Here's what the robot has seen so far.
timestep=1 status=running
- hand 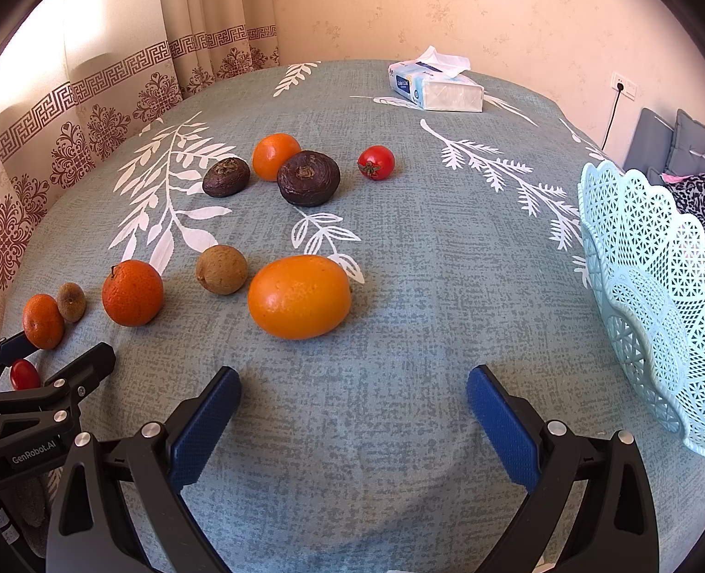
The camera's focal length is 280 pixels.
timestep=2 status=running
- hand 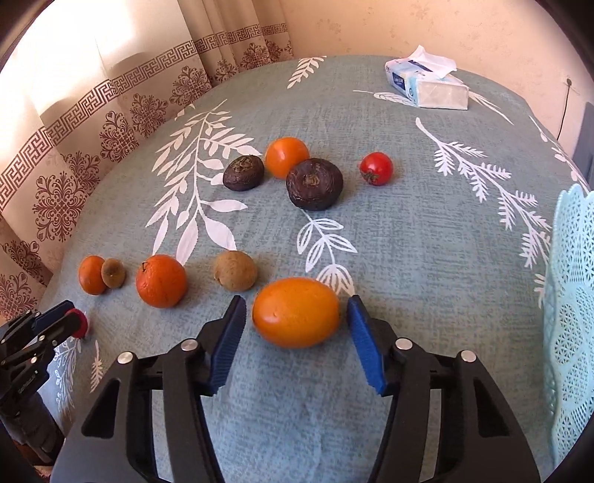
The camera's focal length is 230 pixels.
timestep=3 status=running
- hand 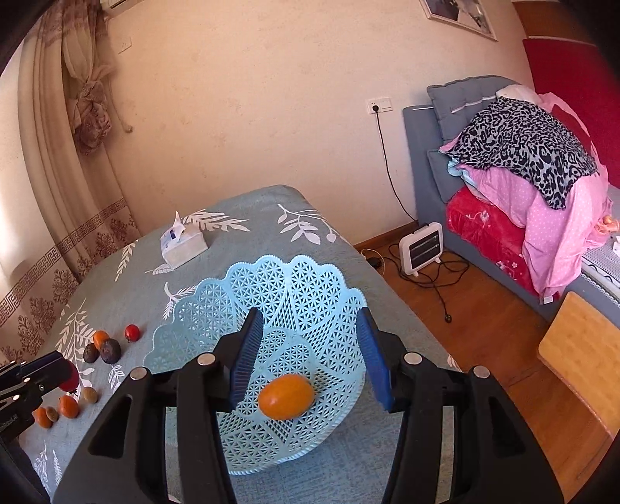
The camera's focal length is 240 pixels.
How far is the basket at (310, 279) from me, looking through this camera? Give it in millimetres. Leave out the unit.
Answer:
238
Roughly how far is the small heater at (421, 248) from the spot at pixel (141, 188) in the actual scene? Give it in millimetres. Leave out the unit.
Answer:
1572
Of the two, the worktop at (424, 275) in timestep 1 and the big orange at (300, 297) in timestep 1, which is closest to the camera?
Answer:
big orange
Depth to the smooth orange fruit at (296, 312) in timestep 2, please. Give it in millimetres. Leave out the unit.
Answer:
99
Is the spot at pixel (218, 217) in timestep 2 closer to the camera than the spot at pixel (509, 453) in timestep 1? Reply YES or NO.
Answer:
NO
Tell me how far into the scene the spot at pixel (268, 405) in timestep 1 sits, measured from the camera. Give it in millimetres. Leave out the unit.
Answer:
104
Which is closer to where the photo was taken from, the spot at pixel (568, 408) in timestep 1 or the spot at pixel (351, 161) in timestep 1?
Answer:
spot at pixel (568, 408) in timestep 1
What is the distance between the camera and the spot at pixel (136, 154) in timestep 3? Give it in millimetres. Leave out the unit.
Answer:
937
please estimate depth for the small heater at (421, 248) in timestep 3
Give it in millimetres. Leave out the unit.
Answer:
1214
